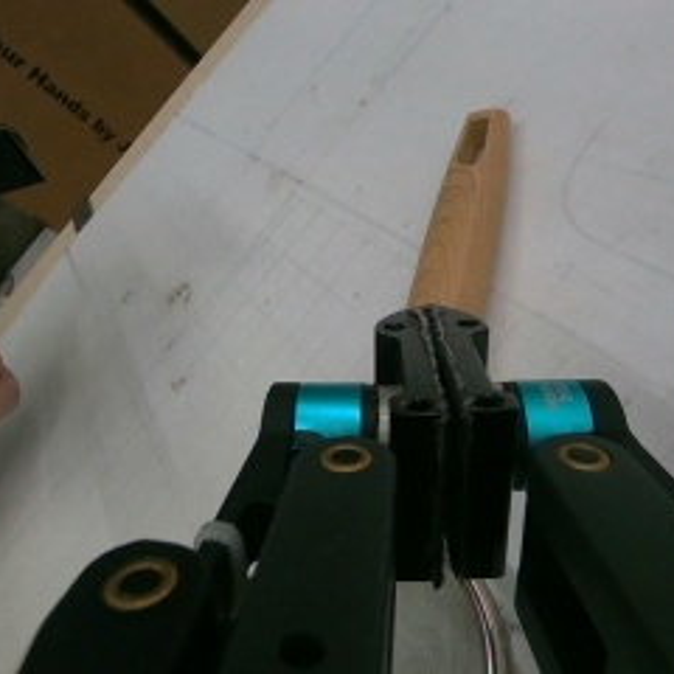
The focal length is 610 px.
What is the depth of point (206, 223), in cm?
32.0
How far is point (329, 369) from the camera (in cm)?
21.0
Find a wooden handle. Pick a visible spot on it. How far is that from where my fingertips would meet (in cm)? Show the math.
Where the fingertips would meet: at (410, 372), depth ≈ 11.2 cm
Wooden handle: at (467, 212), depth ≈ 18.5 cm
Ahead = object depth - fingertip depth = 18.5 - 11.2 = 7.3 cm
Right of the fingertips ≈ 2.3 cm
Down from the fingertips ≈ -4.4 cm
Total distance = √(ahead² + right² + down²) = √(7.3² + 2.3² + (-4.4)²) = 8.8 cm
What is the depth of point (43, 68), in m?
1.66
